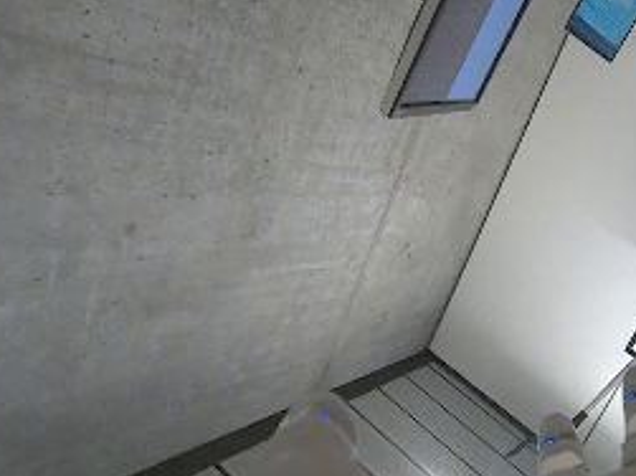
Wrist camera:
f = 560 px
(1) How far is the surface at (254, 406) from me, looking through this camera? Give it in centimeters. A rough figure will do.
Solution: 194 centimeters.
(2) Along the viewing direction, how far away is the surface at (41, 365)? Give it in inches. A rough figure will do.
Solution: 53 inches.
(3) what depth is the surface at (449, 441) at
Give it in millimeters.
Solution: 2196 millimeters.
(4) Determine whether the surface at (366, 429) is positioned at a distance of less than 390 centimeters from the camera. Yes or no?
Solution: Yes.
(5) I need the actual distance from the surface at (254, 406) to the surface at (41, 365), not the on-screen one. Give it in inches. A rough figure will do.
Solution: 29 inches.
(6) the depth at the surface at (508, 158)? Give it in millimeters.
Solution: 2336 millimeters.
